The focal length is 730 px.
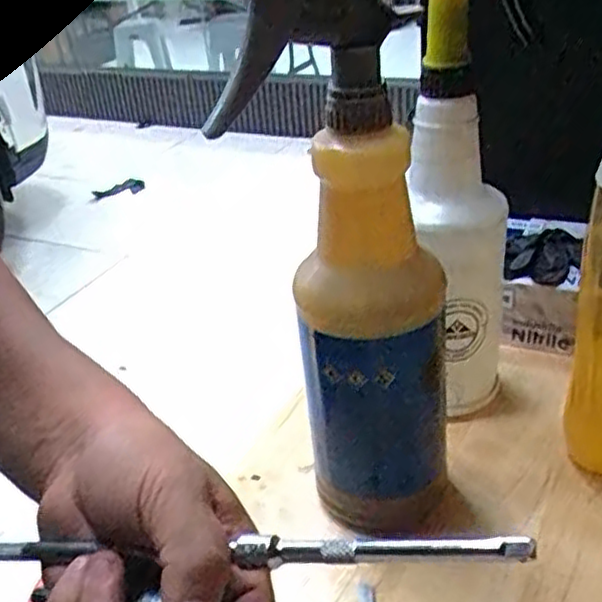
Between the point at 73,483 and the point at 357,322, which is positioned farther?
the point at 357,322

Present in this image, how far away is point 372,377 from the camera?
1.298ft

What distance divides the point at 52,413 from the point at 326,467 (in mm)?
173

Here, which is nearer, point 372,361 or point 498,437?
point 372,361

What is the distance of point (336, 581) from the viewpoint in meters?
0.421

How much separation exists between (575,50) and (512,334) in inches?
8.94

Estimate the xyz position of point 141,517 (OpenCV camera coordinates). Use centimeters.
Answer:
(-5.8, 7.8, 26.1)

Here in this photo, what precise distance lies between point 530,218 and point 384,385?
1.186ft

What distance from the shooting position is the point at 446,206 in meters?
0.485

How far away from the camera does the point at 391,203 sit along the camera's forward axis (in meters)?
0.382

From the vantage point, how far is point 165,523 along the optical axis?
0.842 feet

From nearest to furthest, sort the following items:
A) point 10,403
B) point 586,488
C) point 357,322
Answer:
point 10,403 < point 357,322 < point 586,488

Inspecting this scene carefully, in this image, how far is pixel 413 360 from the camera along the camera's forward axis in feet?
1.318

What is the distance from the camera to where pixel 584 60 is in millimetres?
499

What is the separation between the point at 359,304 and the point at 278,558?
16.6cm

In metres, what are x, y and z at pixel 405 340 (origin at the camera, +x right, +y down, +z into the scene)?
(0.056, 0.021, 0.391)

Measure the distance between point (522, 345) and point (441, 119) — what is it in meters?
0.220

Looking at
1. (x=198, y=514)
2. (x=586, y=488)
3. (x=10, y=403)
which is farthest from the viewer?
(x=586, y=488)

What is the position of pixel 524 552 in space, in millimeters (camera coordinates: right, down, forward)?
(69, 78, 223)

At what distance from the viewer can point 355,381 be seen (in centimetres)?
39.4

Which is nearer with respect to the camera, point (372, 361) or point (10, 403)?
point (10, 403)

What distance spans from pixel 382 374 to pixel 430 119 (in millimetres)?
184

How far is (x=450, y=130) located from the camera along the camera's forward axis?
48.6cm
